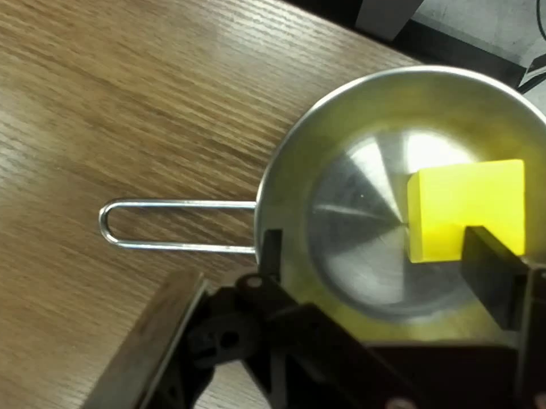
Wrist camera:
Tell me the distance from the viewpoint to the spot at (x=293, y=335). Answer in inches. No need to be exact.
4 in
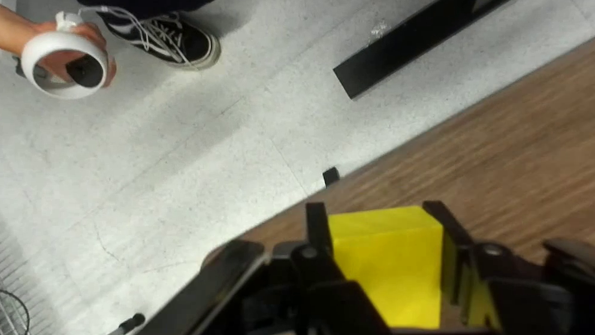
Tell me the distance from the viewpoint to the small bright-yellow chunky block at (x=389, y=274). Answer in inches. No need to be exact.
6 in
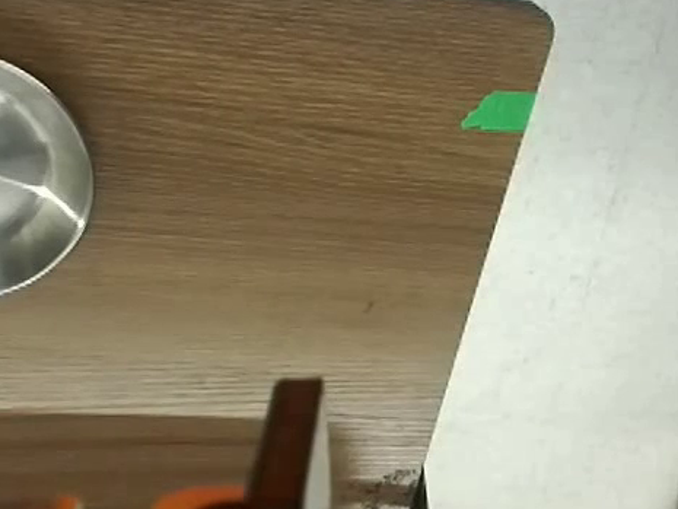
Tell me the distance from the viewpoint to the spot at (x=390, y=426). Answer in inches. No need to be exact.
27 in
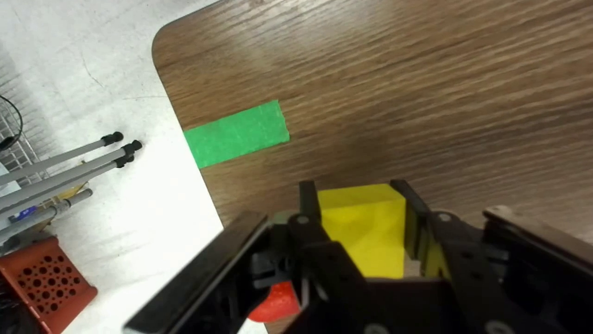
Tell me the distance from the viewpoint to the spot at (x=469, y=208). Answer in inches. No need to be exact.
7 in
